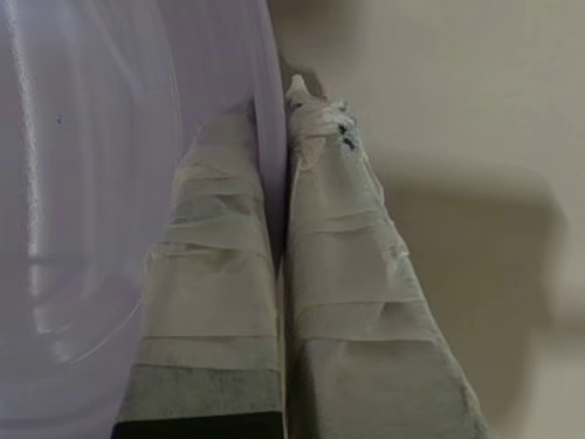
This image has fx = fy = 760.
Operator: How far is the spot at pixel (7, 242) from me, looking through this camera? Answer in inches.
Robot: 8
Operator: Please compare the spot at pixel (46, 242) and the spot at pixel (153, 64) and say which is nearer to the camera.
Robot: spot at pixel (153, 64)
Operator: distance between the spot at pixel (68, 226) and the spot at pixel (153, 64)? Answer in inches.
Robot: 2
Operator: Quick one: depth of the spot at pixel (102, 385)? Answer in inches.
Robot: 7
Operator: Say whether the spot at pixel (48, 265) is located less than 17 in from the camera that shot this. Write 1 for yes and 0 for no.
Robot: 1
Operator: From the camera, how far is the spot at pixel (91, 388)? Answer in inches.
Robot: 7
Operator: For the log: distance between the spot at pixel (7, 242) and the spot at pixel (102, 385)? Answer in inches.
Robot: 2
